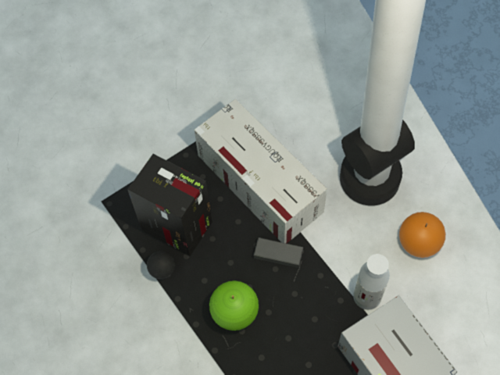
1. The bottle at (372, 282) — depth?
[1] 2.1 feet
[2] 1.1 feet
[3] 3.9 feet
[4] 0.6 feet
[3] 3.9 feet
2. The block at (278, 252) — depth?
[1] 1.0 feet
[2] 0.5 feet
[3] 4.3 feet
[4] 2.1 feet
[3] 4.3 feet
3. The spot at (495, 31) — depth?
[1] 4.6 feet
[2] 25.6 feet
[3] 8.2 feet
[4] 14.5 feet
[3] 8.2 feet
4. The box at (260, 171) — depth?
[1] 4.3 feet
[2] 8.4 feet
[1] 4.3 feet
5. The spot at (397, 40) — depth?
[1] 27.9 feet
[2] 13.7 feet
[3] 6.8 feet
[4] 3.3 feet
[4] 3.3 feet
